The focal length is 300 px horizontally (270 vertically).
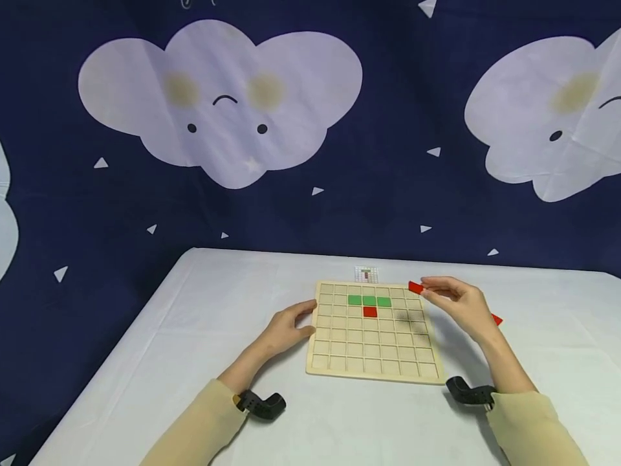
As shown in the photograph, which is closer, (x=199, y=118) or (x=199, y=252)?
(x=199, y=118)

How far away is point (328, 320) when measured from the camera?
57.7 cm

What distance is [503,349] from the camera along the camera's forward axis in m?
0.41

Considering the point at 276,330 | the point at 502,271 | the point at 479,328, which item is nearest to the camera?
the point at 479,328

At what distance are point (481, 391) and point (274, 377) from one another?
0.30 m

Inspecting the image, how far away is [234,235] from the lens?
2.420ft

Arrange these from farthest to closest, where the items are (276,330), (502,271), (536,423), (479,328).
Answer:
(502,271) > (276,330) > (479,328) > (536,423)

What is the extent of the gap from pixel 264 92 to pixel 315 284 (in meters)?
0.42

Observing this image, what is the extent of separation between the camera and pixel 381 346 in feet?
1.74

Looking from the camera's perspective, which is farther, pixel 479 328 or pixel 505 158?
pixel 505 158

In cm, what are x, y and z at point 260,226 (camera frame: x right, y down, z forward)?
(-11.6, -1.7, 70.6)

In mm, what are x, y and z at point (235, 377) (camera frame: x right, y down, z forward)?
(-109, 233, 442)

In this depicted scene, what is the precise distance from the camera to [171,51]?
1.524 feet

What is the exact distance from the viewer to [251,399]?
427 mm

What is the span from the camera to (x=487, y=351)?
421 millimetres

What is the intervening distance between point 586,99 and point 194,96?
61.8 cm

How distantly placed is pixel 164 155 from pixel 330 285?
440 mm

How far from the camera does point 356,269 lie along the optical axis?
0.70 meters

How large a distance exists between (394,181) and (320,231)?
0.670 ft

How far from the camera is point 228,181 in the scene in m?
0.62

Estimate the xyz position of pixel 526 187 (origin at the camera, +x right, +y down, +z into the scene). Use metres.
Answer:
(0.394, -0.092, 0.557)

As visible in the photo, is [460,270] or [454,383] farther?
[460,270]

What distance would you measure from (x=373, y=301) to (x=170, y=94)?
556 millimetres
